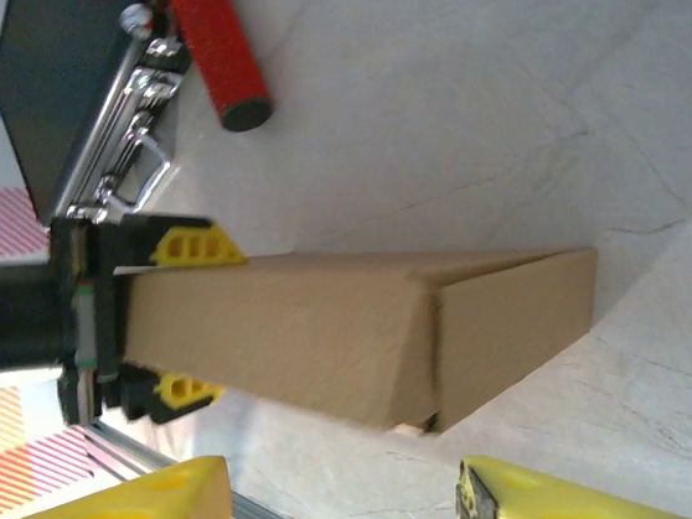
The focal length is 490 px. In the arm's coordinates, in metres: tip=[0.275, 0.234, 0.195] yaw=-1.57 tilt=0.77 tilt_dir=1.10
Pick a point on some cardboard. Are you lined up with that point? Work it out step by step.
Cardboard: at (373, 340)
Going straight down, the gripper lands at: (475, 401)
Gap right in the picture ≈ -0.017 m
Gap up in the picture ≈ 0.019 m
Picture right, in the arm's axes = (cos(yaw), sin(yaw)) = (cos(-1.57), sin(-1.57)) = (0.001, -1.000)
Picture up, in the arm's axes = (-sin(yaw), cos(yaw)) = (1.000, 0.001)
Move = gap right × picture right + gap up × picture up = -0.017 × (0.001, -1.000) + 0.019 × (1.000, 0.001) = (0.019, 0.017) m
Target = tip + move = (0.275, 0.234) + (0.019, 0.017) = (0.294, 0.251) m
Distance to move = √(0.019² + 0.017²) = 0.025 m
Lined up (within 0.02 m)? 0.025 ≥ 0.02, so no
